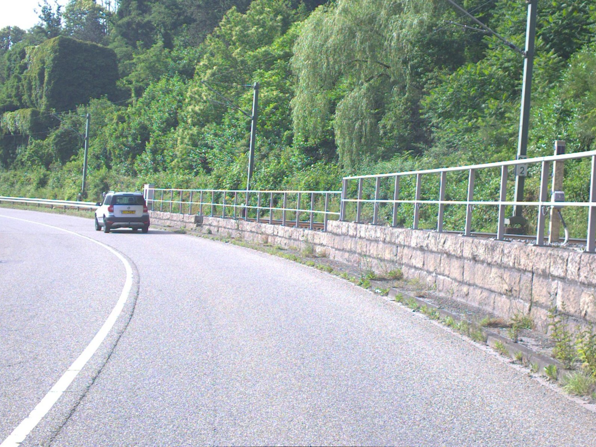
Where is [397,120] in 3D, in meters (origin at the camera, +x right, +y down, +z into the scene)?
(4.66, -4.81, 59.74)

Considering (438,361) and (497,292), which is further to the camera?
(497,292)

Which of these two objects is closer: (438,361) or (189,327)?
(438,361)

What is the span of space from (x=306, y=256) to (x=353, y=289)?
32.1 feet

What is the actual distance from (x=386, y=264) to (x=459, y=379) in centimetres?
1461

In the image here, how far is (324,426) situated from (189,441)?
39.0 inches

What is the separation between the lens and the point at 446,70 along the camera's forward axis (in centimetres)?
5761

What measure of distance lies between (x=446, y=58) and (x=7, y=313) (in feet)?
146

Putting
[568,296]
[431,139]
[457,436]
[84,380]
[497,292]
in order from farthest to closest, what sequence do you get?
[431,139]
[497,292]
[568,296]
[84,380]
[457,436]

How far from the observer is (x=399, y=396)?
9.88 m

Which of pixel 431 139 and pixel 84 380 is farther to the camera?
pixel 431 139

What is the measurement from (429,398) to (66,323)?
6.79m

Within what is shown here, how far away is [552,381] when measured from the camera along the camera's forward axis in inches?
430

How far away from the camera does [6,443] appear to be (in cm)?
789

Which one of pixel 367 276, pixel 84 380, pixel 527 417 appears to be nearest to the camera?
pixel 527 417

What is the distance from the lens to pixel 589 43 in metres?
52.9

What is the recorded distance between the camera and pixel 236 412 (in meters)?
8.96

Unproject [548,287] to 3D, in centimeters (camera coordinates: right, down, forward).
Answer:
(280, 72, 1427)

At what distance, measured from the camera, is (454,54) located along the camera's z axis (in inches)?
2305

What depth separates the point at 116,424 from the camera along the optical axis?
856 centimetres

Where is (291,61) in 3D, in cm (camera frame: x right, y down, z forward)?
(-39, -983, 7788)

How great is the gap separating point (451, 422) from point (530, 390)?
5.65ft

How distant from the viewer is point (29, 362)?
38.6ft
